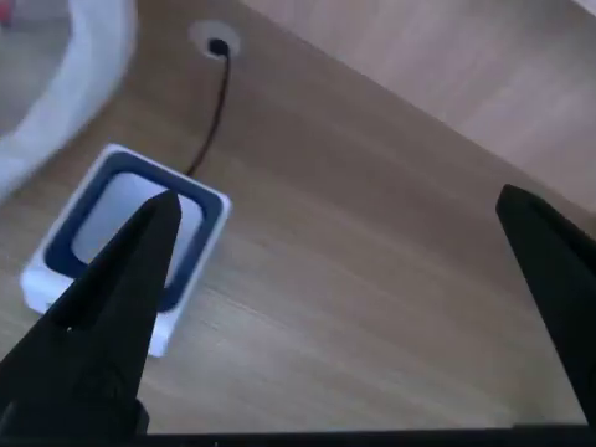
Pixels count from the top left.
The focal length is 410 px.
Operator: More than 68 mm between the camera and the scanner at column 127, row 248?
Robot: Yes
Operator: Compare the depth of pixel column 566, row 235 and pixel column 488, row 293; which is closer to the camera?
Robot: It looks like pixel column 566, row 235 is nearer.
Operator: What distance is pixel column 124, row 102 from the camera at? A rough figure will do.
Robot: Roughly 379 mm.
Operator: Along the viewing direction, how far away is pixel column 491, row 396? A rough figure will do.
Robot: 405 mm, roughly.
Operator: Which lies at a shorter distance from the camera: pixel column 317, row 288 or pixel column 34, row 139?
Robot: Pixel column 34, row 139 is the nearer one.
Operator: Could you estimate how far pixel column 155, row 265 is from the camera? A rough figure will do.
Robot: Its depth is about 102 mm.
Operator: For the log: distance between the scanner at column 127, row 248 and pixel column 488, row 293? A rough figure will do.
Robot: That's roughly 459 mm.
